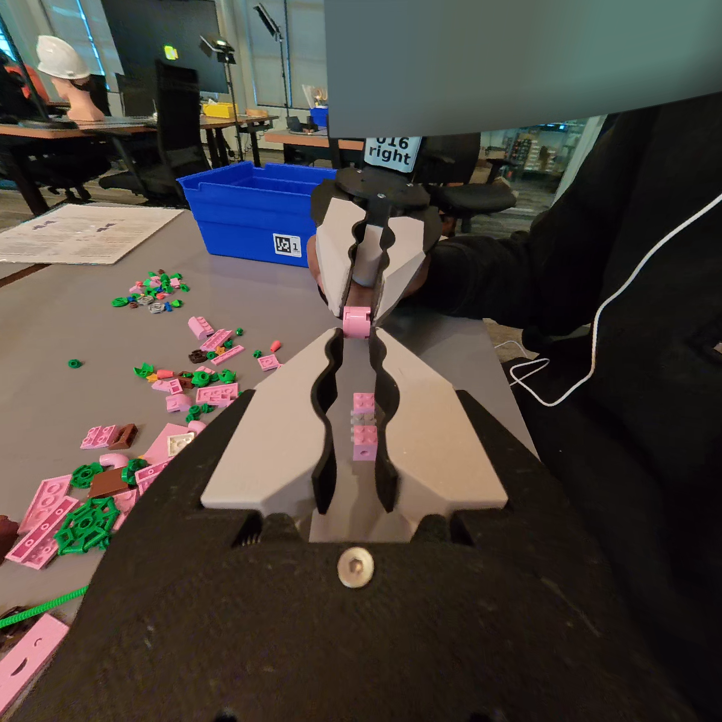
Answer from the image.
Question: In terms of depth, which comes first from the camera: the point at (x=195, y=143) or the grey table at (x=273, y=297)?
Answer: grey table at (x=273, y=297)

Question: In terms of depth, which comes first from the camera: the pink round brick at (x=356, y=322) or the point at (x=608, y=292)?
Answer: pink round brick at (x=356, y=322)

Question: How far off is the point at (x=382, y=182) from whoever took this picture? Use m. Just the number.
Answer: 0.229

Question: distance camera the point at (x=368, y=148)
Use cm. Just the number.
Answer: 23.1

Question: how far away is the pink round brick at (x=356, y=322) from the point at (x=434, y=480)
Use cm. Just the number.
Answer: 9.2

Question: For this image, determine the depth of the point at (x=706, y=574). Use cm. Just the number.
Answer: 13.5

